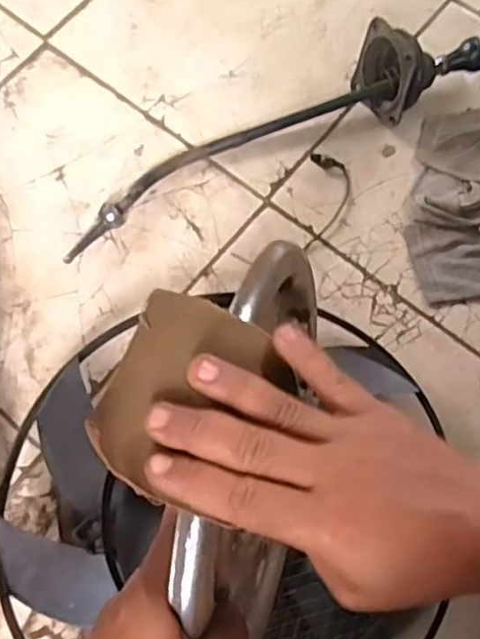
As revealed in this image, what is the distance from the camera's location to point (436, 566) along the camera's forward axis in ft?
0.879

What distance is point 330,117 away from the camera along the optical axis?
84.7 cm

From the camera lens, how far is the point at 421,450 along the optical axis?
0.964ft

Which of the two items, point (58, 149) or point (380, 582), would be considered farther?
point (58, 149)

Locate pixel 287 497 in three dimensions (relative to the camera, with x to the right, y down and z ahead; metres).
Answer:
(0.021, 0.077, 0.276)

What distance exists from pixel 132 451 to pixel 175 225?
0.567 m

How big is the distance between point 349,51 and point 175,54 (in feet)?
0.774

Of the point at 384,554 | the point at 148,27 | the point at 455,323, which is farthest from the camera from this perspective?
the point at 148,27

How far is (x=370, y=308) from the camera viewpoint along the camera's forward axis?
772mm

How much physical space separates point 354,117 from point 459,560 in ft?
2.269

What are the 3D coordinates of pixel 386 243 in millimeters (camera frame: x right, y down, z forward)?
(183, -94, 795)

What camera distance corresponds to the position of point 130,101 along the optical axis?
895 mm

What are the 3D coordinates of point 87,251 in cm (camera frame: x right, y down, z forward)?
(-18.7, -8.4, 84.6)

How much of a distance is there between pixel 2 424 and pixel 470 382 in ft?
1.771

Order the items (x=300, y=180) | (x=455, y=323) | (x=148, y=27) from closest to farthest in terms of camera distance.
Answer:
(x=455, y=323) < (x=300, y=180) < (x=148, y=27)

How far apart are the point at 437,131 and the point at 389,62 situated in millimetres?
104

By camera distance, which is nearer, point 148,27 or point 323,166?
point 323,166

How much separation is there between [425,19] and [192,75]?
0.326 metres

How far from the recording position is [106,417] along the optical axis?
0.993 feet

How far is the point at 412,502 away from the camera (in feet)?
0.907

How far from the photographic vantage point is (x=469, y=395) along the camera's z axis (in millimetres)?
719

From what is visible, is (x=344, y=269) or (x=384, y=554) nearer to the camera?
(x=384, y=554)

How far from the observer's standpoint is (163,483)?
282 mm
